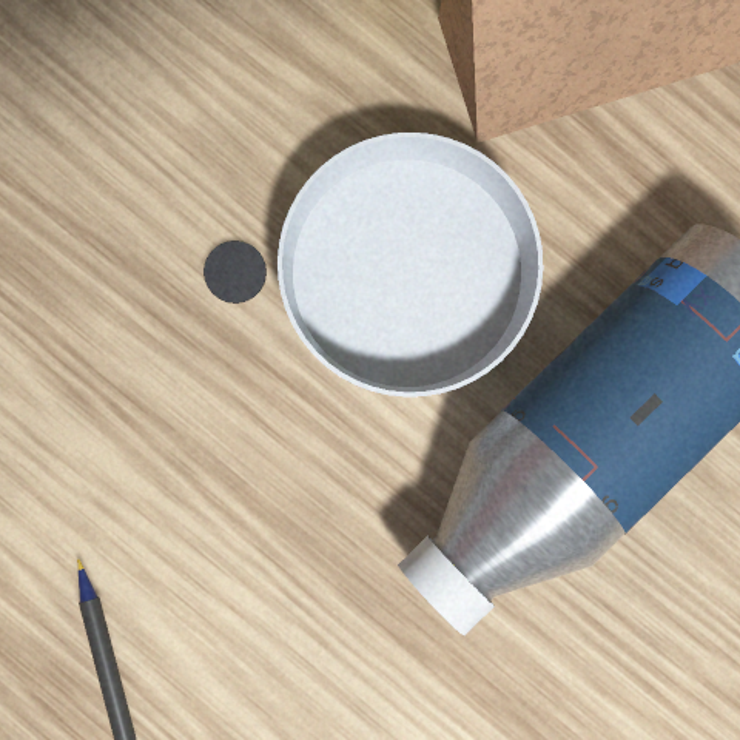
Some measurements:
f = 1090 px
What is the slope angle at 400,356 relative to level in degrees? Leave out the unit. 0
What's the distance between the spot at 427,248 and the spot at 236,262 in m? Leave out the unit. 0.07
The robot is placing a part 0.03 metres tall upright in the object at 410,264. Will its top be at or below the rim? No.
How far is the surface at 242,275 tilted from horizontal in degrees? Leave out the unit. 0
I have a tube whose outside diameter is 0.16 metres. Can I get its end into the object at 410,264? No.
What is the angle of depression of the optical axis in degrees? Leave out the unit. 88
